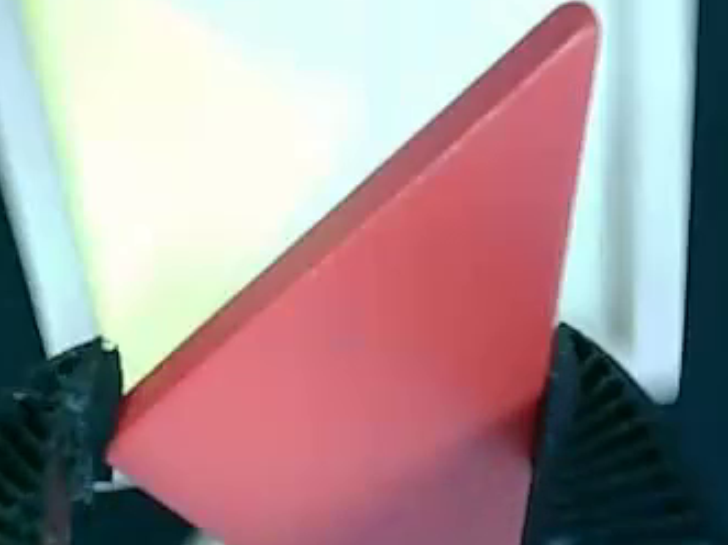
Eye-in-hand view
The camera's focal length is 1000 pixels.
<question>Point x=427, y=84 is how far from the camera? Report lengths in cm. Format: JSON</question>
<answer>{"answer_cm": 18.4}</answer>
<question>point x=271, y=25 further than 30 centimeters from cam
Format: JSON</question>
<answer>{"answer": false}</answer>
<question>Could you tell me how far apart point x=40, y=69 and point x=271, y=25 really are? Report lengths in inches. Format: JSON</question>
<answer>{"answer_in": 1.6}</answer>
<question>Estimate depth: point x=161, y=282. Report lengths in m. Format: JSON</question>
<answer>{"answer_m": 0.184}</answer>
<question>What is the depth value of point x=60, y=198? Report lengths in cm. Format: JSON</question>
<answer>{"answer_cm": 17.3}</answer>
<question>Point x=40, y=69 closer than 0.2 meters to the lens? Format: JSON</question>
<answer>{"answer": true}</answer>
